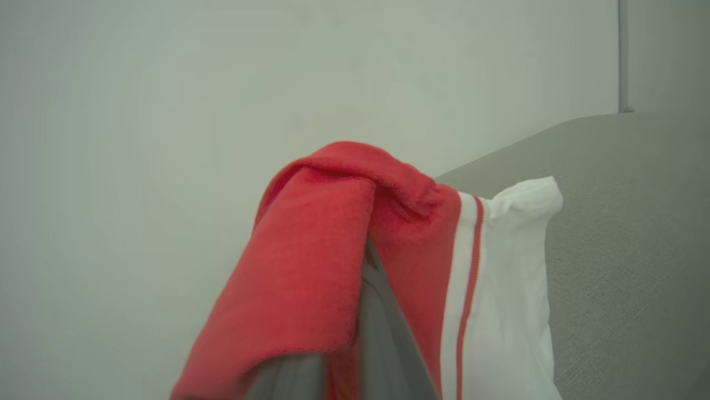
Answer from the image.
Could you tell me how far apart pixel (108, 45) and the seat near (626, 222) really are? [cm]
86.9 cm
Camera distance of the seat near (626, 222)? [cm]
36.9 cm
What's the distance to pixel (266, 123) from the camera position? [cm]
56.8 cm
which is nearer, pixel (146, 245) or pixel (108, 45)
pixel (108, 45)
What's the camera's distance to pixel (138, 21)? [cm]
43.6 cm
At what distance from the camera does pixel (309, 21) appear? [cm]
53.5 cm
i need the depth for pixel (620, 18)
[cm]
71.5 cm
